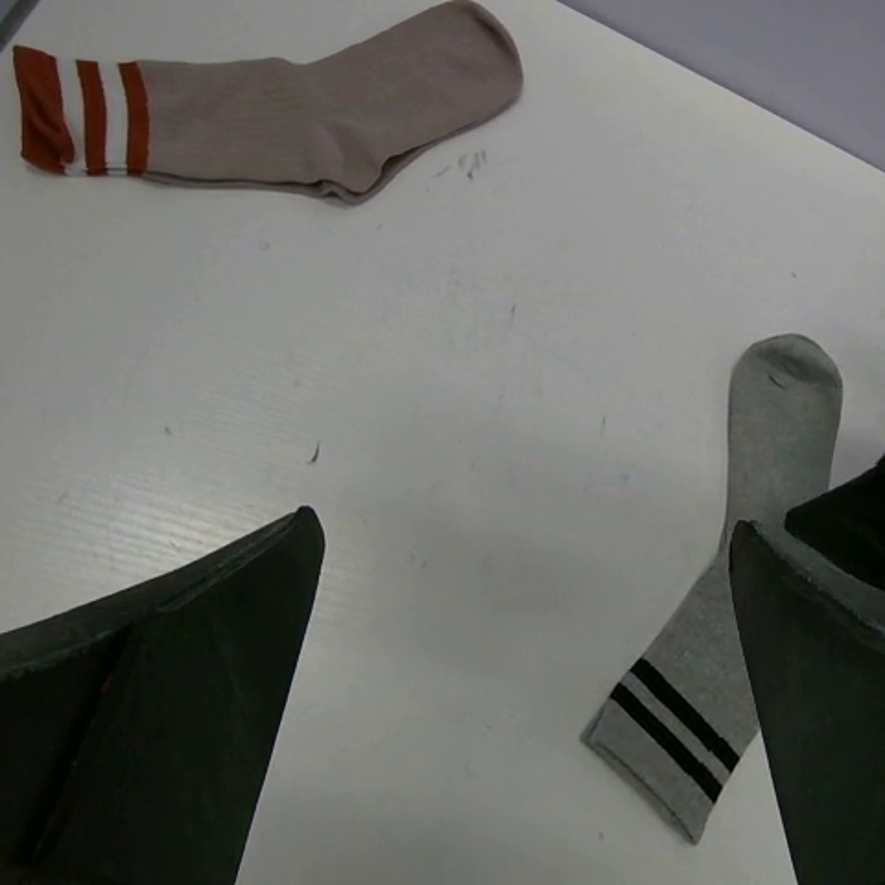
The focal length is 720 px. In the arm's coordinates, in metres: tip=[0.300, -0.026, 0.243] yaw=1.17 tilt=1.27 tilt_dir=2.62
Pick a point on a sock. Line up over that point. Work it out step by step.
Sock: pixel (327, 128)
Where the gripper would land: (367, 639)
Gap right in the image ≈ -0.057 m
Gap up in the image ≈ 0.283 m
Image right, in the arm's axes = (cos(yaw), sin(yaw)) = (cos(1.17), sin(1.17)) = (0.390, 0.921)
Image up, in the arm's axes = (-sin(yaw), cos(yaw)) = (-0.921, 0.390)
Move = gap right · image right + gap up · image up = -0.057 · (0.390, 0.921) + 0.283 · (-0.921, 0.390) = (-0.283, 0.058) m
New position = tip + move = (0.300, -0.026) + (-0.283, 0.058) = (0.017, 0.032) m
Length of the move = √((-0.283)² + 0.058²) = 0.289 m
Lined up before moving (within 0.02 m)? 0.289 ≥ 0.02, so no
